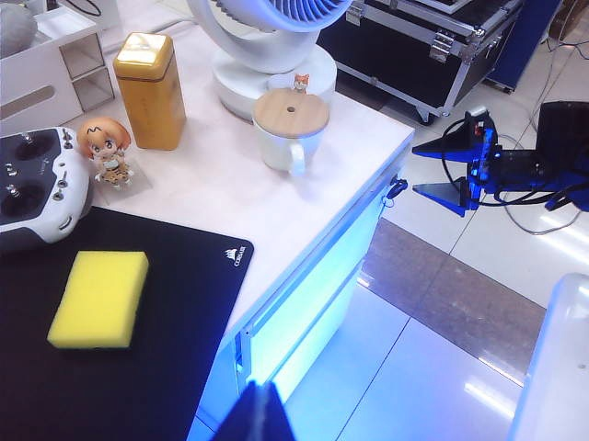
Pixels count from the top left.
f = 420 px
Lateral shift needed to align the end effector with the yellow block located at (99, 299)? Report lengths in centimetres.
left: 19.3

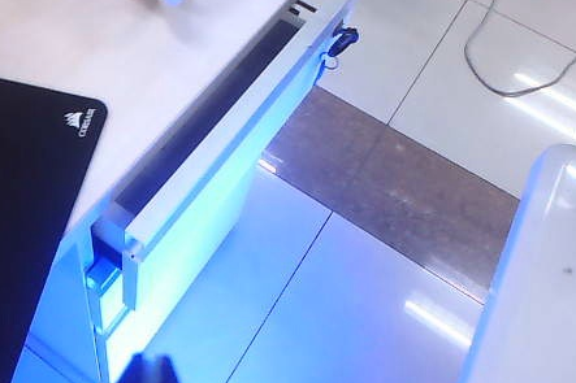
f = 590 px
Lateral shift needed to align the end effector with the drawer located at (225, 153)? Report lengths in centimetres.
right: 2.0

